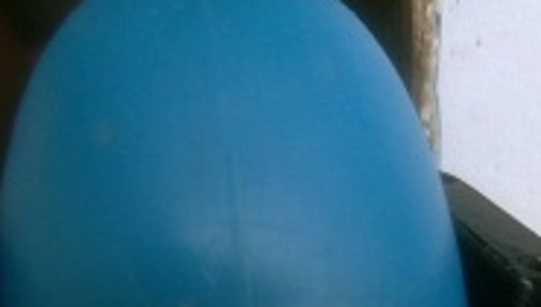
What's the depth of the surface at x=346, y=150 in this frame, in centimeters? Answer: 7.7 cm
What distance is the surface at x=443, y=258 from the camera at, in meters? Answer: 0.081 m
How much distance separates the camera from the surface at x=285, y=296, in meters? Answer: 0.068 m
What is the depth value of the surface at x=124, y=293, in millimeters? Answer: 66 mm
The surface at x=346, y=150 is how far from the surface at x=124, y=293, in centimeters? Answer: 3.0 cm
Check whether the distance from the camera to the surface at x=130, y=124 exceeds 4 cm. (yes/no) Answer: yes
